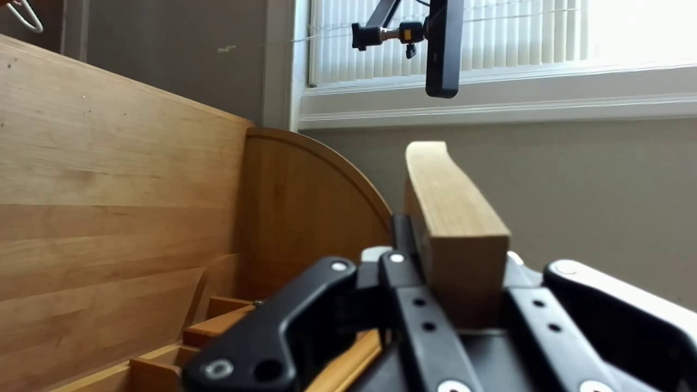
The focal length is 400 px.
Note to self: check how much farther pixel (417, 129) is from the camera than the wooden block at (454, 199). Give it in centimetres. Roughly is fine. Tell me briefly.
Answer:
By about 72 cm.
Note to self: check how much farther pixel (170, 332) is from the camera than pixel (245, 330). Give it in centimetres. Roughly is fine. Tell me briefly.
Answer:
By about 60 cm.
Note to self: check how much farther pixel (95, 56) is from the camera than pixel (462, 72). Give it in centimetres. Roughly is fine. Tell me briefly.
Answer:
By about 35 cm.
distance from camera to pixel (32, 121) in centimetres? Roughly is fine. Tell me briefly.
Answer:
48 cm from the camera.
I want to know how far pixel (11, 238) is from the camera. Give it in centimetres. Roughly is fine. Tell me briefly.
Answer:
That's 47 cm.
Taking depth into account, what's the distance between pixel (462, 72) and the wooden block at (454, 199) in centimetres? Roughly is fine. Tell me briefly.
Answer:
About 77 cm.
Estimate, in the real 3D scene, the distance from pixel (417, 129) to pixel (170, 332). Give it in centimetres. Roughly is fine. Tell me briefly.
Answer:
~61 cm
